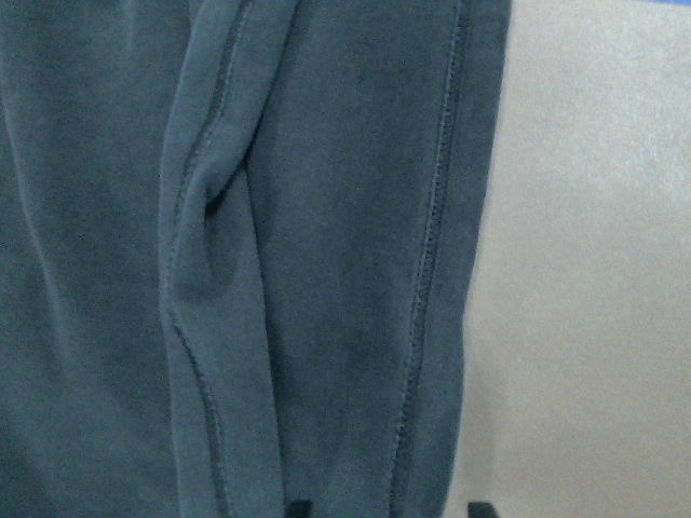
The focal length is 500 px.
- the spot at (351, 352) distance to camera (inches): 7.4
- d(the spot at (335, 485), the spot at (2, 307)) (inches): 6.5
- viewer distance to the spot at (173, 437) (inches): 7.6
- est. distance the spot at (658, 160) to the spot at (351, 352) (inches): 5.1
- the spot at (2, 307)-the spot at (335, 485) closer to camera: spot at (335, 485)
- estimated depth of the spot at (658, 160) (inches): 6.9
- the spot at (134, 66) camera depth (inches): 8.8
